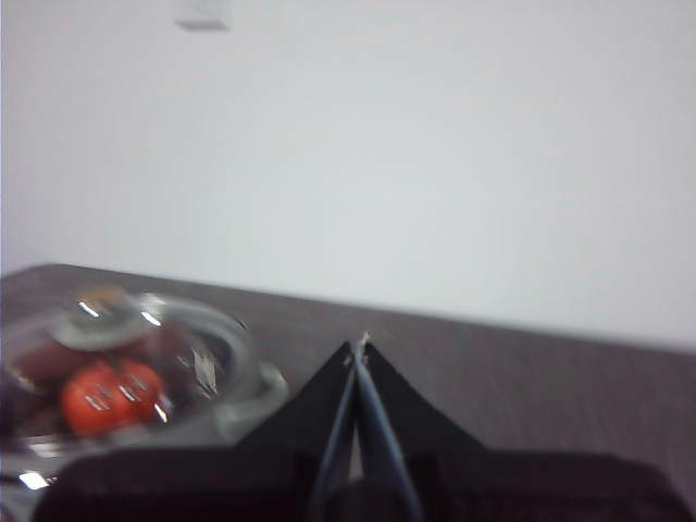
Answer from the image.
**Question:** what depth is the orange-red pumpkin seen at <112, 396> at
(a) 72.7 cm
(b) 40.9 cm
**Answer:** (b) 40.9 cm

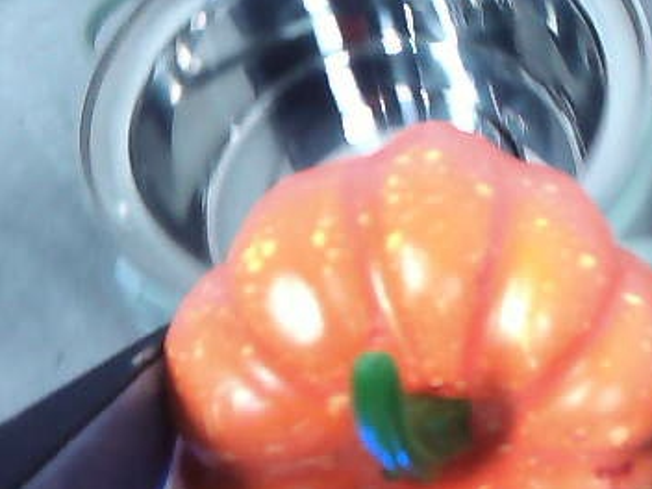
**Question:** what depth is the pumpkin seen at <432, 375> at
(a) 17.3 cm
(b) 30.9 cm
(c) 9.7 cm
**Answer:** (c) 9.7 cm

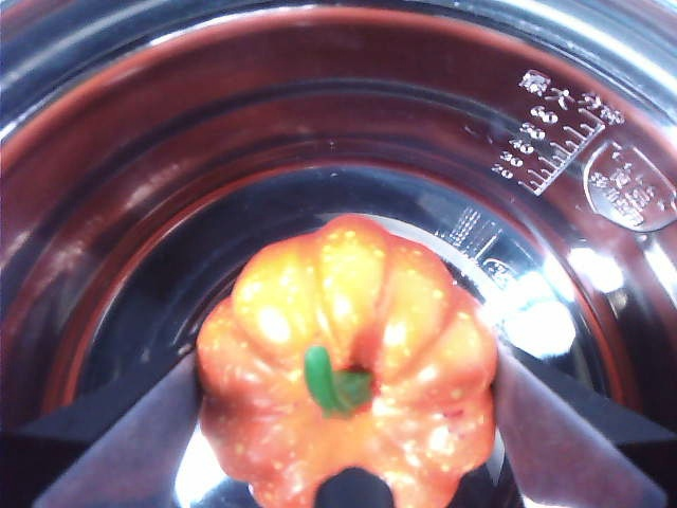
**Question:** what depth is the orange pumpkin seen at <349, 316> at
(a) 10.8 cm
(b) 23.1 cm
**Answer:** (a) 10.8 cm

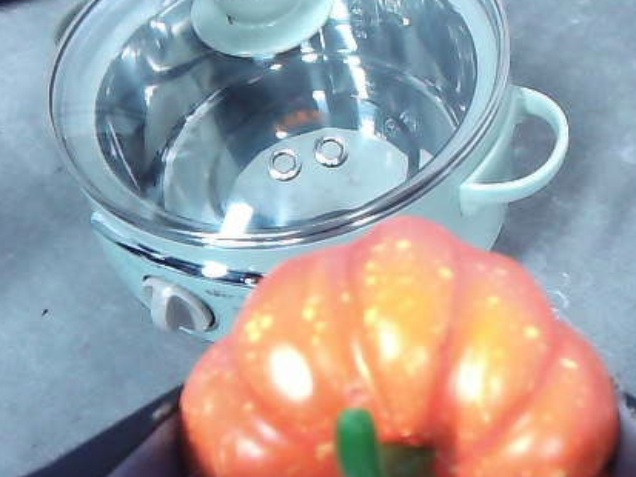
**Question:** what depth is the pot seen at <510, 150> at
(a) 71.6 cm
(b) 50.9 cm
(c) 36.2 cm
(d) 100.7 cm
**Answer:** (c) 36.2 cm

